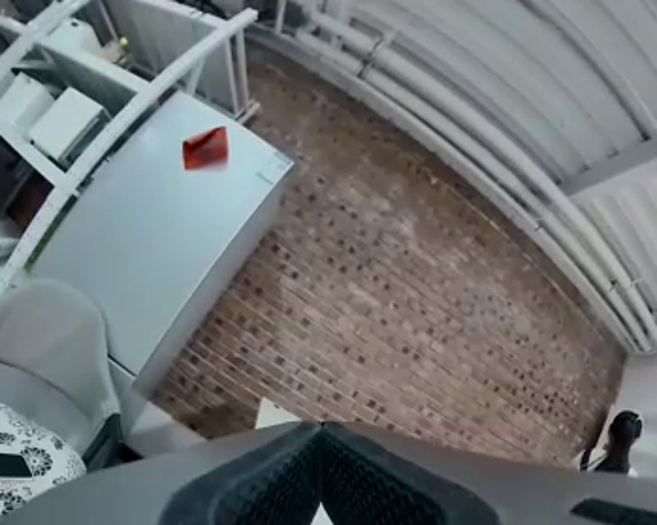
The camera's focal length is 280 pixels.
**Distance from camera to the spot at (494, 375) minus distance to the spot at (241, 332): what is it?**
Roughly 0.9 feet

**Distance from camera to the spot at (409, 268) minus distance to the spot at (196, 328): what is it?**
Roughly 1.2 feet

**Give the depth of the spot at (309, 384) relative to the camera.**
Roughly 4.6 feet

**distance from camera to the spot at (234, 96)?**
Roughly 4.4 feet

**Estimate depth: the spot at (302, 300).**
Roughly 4.9 feet

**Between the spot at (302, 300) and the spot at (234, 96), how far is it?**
Roughly 3.7 feet

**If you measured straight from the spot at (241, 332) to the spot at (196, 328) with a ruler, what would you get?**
Roughly 0.7 feet

